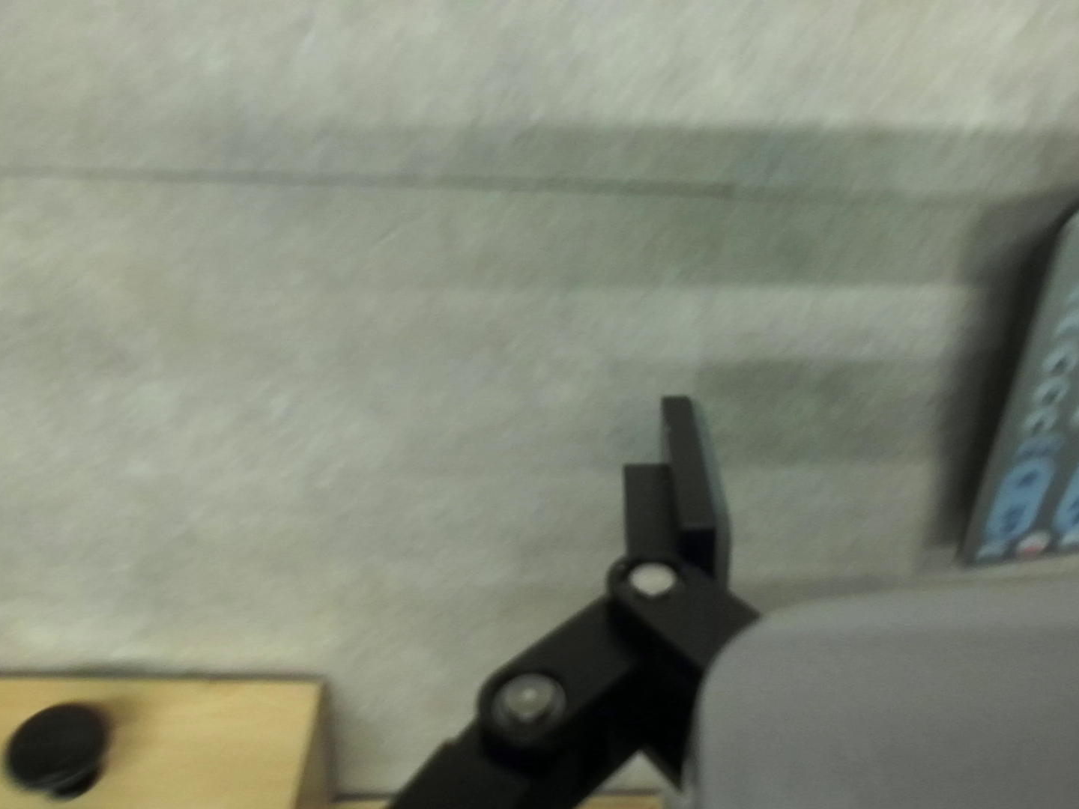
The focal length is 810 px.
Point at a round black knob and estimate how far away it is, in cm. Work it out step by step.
Location: (64, 737)
Endpoints: (12, 735), (101, 760)
Apparent size = √((101 - 12)² + (760 - 735)²) = 92 px
True size ≈ 3.1 cm
Depth = focal length × true size / apparent size = 810 × 3.1 / 92 = 27.3 cm
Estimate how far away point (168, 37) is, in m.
0.167
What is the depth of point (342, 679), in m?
0.358
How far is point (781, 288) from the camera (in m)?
0.226
